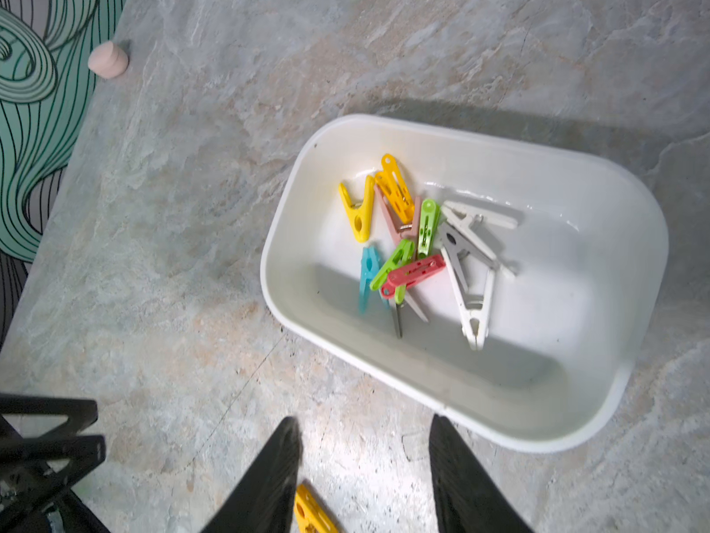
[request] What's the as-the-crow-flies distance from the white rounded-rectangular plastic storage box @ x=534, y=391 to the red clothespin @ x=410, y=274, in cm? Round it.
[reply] 12 centimeters
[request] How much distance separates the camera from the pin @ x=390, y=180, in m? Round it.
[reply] 0.26 meters
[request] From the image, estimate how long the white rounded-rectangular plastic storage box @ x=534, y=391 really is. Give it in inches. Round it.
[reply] 10 inches
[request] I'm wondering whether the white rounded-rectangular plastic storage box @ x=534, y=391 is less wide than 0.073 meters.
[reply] nope
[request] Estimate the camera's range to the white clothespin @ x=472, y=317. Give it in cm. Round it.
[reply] 23 centimeters
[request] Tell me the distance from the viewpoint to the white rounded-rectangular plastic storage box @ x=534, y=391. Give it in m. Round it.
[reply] 0.22 meters
